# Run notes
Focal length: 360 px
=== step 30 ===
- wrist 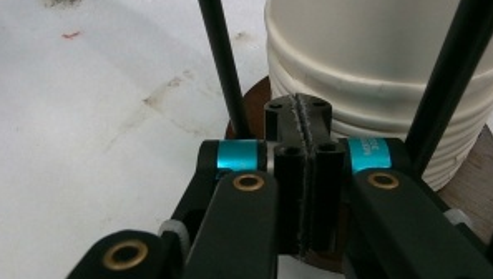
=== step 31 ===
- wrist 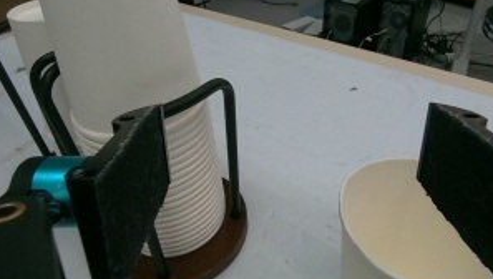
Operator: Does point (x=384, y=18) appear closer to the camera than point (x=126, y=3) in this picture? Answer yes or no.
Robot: No
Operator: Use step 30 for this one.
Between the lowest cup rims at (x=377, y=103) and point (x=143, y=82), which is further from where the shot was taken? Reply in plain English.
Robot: Point (x=143, y=82) is farther.
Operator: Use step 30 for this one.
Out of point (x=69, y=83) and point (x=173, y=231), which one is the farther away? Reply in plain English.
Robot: Point (x=69, y=83), by depth.
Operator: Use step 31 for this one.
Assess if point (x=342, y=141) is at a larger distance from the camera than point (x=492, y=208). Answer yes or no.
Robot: Yes
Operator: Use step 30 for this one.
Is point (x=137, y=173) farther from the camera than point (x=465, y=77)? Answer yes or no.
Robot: Yes
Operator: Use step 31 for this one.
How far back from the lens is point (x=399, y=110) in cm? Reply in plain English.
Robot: About 37.7 centimeters.
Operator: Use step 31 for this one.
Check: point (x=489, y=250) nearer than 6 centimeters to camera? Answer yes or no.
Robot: No
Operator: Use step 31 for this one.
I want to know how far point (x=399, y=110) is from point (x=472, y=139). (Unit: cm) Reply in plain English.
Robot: Roughly 31.7 centimeters.
